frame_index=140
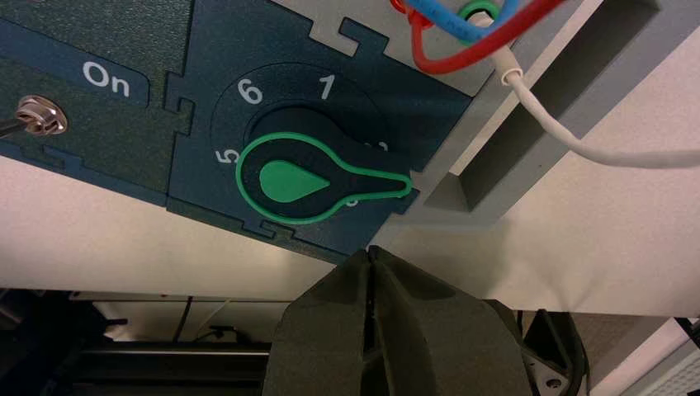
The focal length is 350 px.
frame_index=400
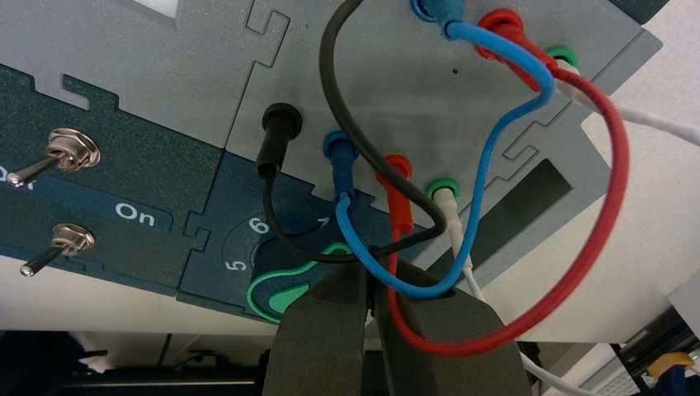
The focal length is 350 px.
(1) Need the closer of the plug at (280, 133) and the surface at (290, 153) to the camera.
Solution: plug at (280, 133)
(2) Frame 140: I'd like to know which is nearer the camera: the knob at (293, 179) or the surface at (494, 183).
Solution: knob at (293, 179)
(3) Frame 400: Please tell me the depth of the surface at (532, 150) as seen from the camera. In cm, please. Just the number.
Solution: 13.1
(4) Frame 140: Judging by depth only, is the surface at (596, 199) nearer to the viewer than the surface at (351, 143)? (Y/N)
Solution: N
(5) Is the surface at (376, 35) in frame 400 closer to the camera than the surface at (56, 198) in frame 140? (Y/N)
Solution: Y
